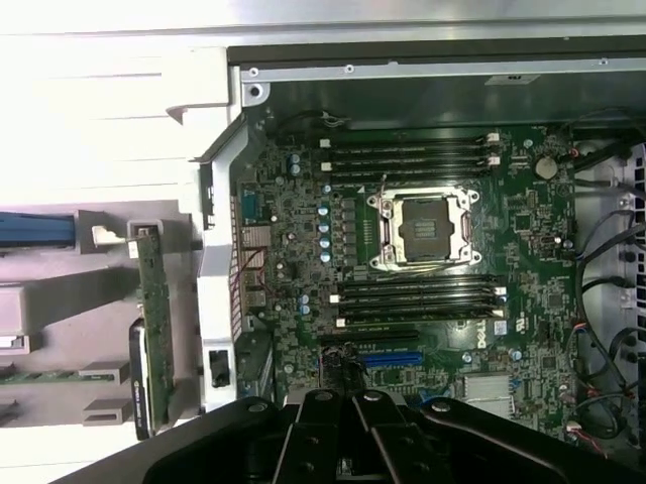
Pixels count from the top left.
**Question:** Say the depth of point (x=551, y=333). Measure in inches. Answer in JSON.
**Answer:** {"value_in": 14.4}

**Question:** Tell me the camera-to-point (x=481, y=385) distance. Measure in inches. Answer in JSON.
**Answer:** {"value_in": 14.3}

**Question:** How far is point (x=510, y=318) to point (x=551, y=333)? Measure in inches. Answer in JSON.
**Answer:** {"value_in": 1.6}

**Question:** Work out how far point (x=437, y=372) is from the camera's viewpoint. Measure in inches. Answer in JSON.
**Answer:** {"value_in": 14.4}

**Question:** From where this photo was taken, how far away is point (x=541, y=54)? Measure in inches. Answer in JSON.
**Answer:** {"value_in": 8.2}

